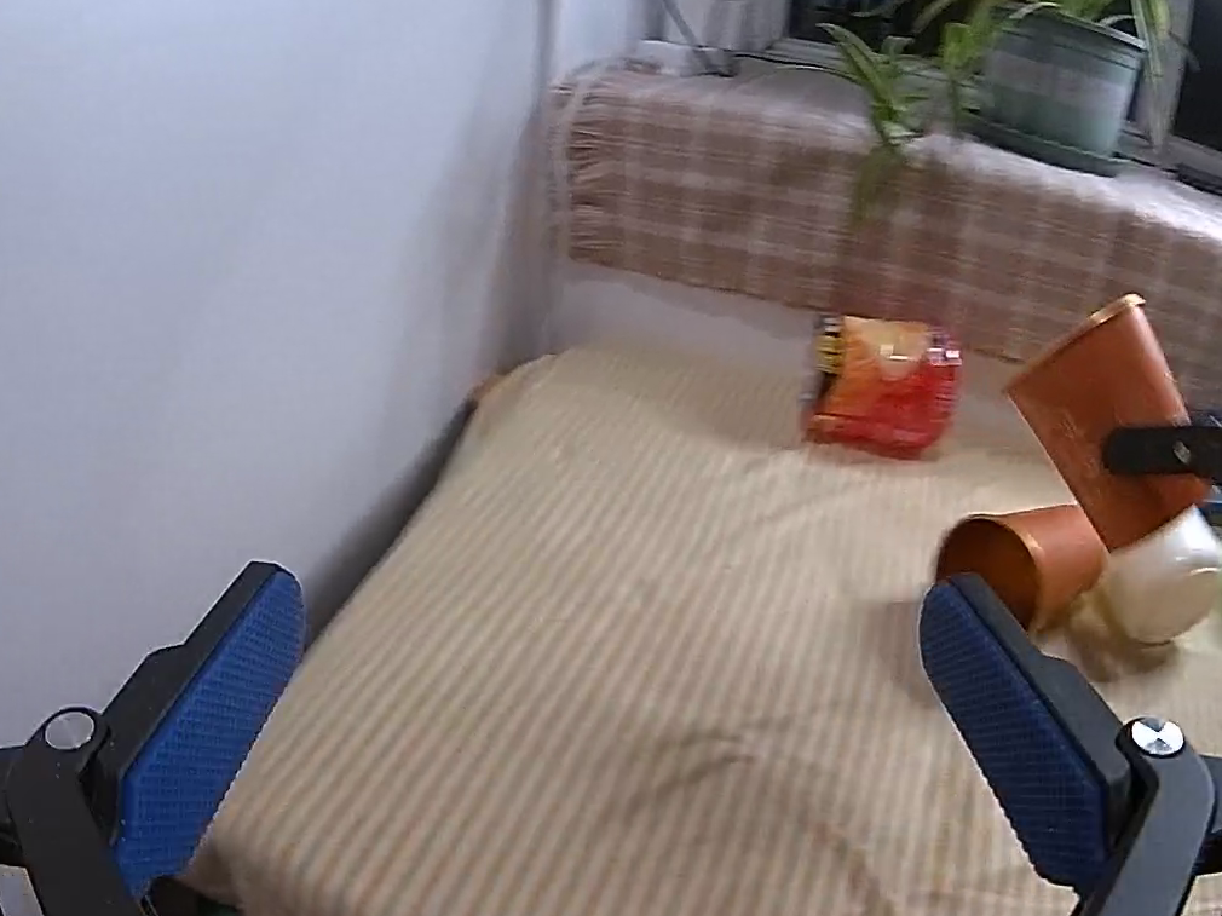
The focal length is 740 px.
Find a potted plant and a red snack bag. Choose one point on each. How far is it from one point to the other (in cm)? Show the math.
Potted plant: at (1052, 59), depth ≈ 45.8 cm
Red snack bag: at (882, 392), depth ≈ 44.9 cm
Gap across the image ≈ 30.3 cm
Depth gap = 45.8 - 44.9 = 0.9 cm
Distance = √(gap across the image² + depth gap²) = √(30.3² + 0.9²) = 30.3 cm
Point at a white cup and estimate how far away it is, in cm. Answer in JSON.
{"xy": [1166, 586], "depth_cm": 29.5}
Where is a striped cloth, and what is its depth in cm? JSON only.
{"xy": [604, 640], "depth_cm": 33.2}
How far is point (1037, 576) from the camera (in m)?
0.301
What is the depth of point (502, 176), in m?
0.508
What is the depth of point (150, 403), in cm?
27.4
